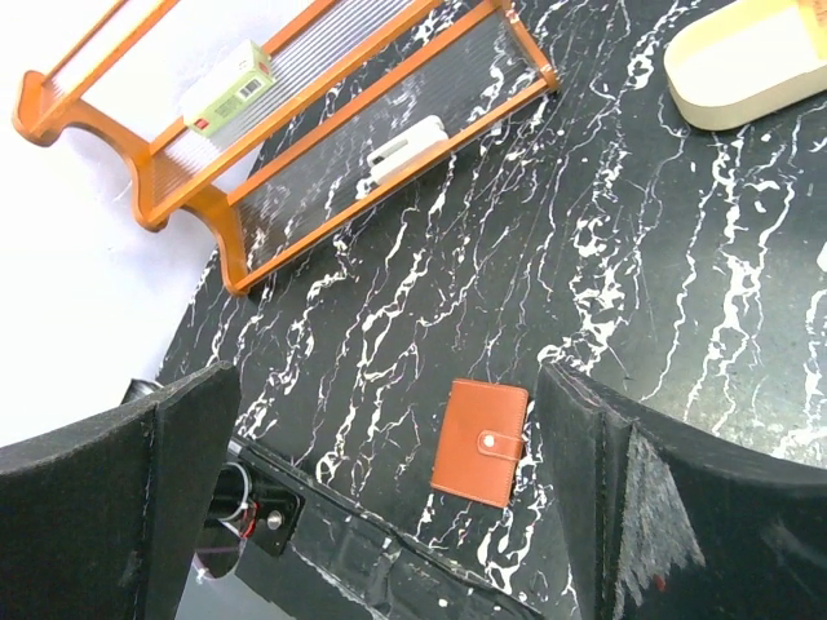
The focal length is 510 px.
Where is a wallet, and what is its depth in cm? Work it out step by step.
Position in the image: (481, 438)
Edges: (470, 497), (492, 384)
Size in the image = √((492 - 470)² + (497 - 384)²) = 115 px
Actual size ≈ 10.2 cm
Depth = focal length · actual size / size in the image = 510 · 10.2 / 115 = 45.2 cm
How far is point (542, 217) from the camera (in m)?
0.523
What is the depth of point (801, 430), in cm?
35.9
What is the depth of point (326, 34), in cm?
57.1
